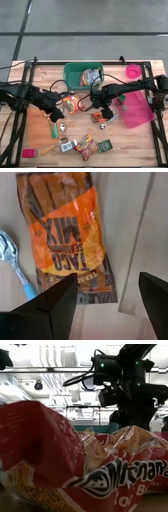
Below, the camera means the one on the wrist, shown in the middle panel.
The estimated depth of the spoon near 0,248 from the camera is 14cm.
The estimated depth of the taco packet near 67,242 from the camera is 13cm.
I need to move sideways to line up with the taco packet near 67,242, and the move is 4cm to the left.
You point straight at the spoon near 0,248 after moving 10cm to the left and 1cm up.
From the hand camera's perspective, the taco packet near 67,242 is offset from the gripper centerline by 2cm up.
